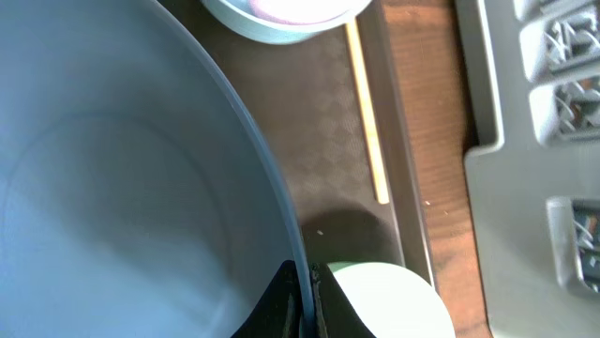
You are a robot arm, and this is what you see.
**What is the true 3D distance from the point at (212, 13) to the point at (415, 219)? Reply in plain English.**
I'd say 0.197 m.

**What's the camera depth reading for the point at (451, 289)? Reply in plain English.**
That's 0.241 m.

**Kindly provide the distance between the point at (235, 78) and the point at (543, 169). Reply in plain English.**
Around 0.207 m.

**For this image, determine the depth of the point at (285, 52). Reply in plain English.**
The camera is 0.200 m from the point at (285, 52).

